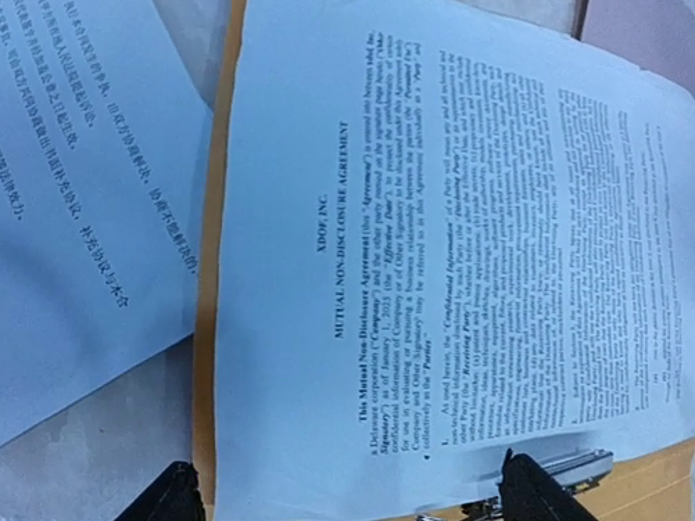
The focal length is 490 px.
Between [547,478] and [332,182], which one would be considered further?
[332,182]

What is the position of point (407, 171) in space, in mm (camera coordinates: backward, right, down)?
(-182, 22, -34)

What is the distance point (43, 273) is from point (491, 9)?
0.766 feet

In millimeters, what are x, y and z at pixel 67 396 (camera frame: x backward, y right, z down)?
(-138, -91, 45)

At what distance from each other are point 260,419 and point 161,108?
0.11 metres

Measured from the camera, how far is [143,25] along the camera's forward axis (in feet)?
0.51

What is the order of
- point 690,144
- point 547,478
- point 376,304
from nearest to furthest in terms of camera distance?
1. point 547,478
2. point 376,304
3. point 690,144

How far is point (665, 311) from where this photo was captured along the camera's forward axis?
23.2 centimetres

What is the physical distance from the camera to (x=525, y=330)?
7.69 inches

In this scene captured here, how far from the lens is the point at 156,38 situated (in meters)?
0.16

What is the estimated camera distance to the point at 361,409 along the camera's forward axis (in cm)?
16.5

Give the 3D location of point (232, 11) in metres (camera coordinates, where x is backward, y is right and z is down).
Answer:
(-0.167, -0.044, -0.095)

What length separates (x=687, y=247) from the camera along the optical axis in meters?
0.25

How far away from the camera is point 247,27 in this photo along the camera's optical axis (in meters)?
0.17

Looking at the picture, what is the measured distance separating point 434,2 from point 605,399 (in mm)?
203

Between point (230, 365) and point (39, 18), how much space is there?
14.5cm

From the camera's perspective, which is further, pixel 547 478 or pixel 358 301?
pixel 358 301

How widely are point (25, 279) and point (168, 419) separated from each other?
6.6 cm

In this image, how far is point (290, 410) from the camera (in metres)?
0.16

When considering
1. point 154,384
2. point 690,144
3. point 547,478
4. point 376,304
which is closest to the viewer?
point 547,478

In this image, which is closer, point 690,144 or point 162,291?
point 162,291

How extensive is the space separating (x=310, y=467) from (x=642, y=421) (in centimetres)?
18.1

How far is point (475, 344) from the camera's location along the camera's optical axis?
0.607 feet
